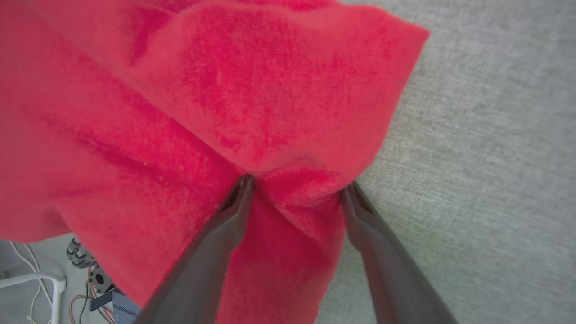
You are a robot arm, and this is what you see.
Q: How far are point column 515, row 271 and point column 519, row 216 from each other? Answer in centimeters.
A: Roughly 2.1 centimeters
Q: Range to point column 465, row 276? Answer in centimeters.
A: Roughly 7.8 centimeters
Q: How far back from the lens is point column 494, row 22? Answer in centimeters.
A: Roughly 6.5 centimeters
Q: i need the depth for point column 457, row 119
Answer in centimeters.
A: Roughly 7.6 centimeters
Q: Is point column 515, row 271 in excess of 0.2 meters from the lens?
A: Nope
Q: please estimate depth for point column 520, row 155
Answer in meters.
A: Roughly 0.068 meters
